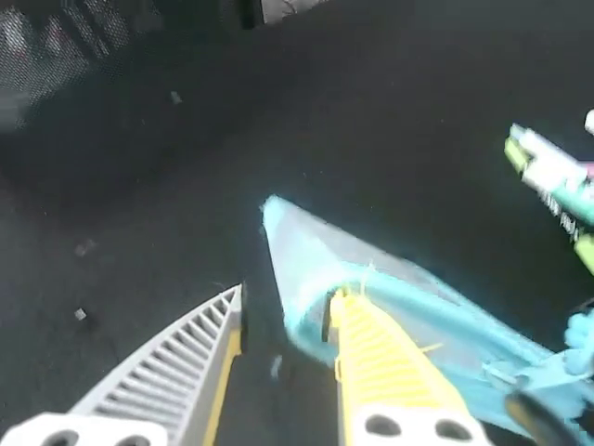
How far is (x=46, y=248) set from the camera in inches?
17.12

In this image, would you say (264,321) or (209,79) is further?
(209,79)

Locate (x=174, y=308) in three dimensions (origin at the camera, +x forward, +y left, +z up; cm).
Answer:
(37.5, 9.9, -8.1)

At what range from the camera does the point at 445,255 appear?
346mm

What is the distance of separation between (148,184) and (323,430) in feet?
0.945

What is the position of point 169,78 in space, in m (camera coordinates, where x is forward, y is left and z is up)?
(0.503, 0.139, 0.165)

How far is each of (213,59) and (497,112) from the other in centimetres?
31.6

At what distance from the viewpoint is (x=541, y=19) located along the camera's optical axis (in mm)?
424

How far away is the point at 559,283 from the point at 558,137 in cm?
13.3

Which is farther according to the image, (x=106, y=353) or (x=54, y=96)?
(x=54, y=96)

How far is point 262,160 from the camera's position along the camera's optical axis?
16.72 inches

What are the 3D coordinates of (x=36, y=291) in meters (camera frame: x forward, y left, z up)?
(0.415, 0.245, -0.072)

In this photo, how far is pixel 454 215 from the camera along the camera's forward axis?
359 mm

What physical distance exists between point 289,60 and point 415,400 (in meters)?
0.446

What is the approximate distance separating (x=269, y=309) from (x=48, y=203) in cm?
28.2

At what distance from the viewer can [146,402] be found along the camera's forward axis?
82mm

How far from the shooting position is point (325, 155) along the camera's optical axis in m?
0.411

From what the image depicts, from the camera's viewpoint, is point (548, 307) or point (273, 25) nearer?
point (548, 307)

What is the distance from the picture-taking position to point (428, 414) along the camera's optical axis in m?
0.078

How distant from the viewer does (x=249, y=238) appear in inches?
15.34

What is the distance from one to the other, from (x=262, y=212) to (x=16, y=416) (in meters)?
0.278
